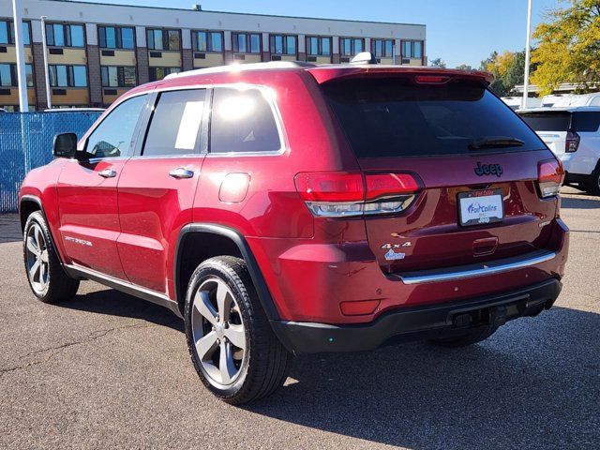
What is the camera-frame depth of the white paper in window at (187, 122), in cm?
403.5
